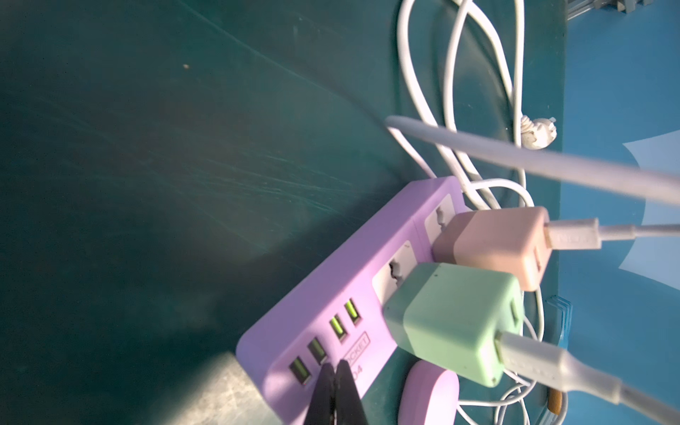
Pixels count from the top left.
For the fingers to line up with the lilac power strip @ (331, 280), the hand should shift 2 millimeters left.
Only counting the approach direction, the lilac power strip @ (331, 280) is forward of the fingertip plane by 30 millimeters.
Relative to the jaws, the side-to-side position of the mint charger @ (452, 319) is 48 millimeters right.
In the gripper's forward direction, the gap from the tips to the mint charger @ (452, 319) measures 9 millimeters.
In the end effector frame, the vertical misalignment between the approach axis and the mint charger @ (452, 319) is 14 millimeters up.
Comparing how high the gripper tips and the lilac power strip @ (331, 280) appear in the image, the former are lower.
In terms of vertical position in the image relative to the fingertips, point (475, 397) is further down.
